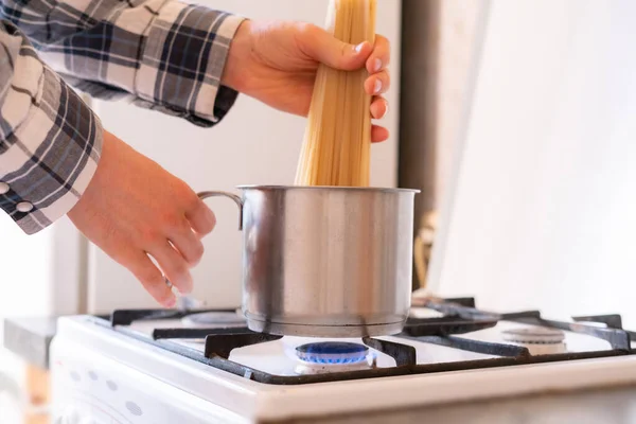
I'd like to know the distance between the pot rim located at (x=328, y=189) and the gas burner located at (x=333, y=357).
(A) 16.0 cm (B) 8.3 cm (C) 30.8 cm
A
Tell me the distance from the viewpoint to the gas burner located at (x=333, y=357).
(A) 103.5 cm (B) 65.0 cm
A
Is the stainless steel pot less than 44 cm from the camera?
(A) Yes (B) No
B
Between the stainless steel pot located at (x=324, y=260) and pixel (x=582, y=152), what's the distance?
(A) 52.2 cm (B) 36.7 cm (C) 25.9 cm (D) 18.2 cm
A
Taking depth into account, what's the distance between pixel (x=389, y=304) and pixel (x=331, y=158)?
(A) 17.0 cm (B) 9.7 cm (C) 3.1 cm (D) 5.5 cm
A
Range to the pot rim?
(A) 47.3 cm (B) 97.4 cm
B
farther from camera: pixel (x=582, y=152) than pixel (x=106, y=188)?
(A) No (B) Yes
B
